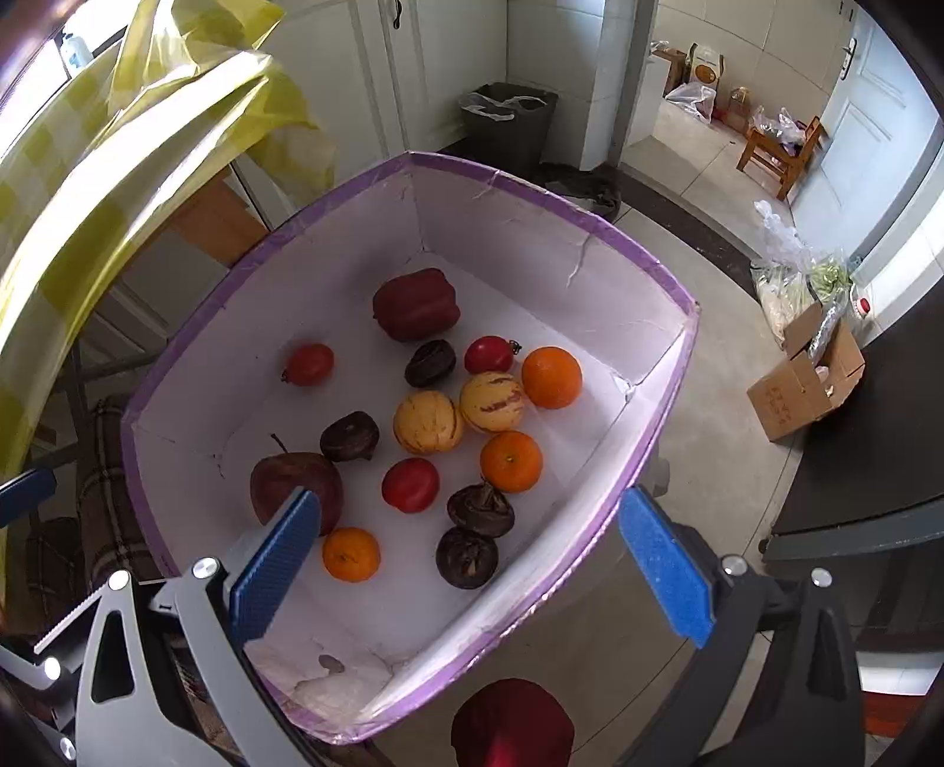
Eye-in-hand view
Which is nearer in depth, the dark bin at column 509, row 145 or the tomato at column 411, row 483?
Answer: The tomato.
From the tomato at column 411, row 483, how far is the dark round fruit at column 466, row 557 (centimetres)? A rough figure will do.
Answer: 6 cm.
Need depth of the dark round fruit at column 466, row 557 from the camera. I need it in centimetres. A rough figure will do.
Answer: 19 cm.
Am I right that the tomato at column 411, row 483 is wider than 5.2 cm? (Y/N)
Answer: N.
